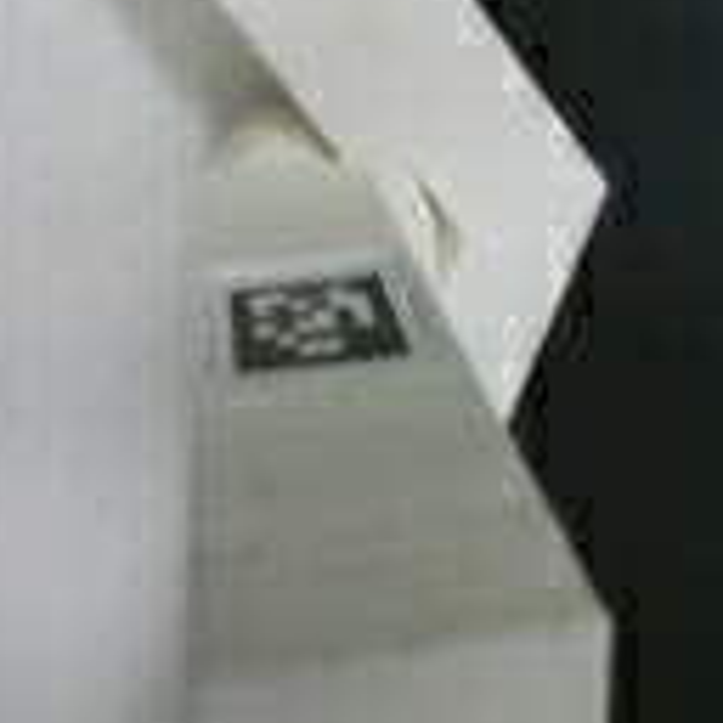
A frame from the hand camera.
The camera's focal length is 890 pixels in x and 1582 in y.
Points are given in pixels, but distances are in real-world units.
The estimated distance from the point at 714,110 to the point at 454,313 is 74mm.
The estimated distance from the point at 353,138 to the point at 64,341 is 72mm.
The estimated distance from the point at 601,403 to the point at 155,313 is 105mm.
Along the camera's viewing axis, the point at 454,313 is 177mm out.
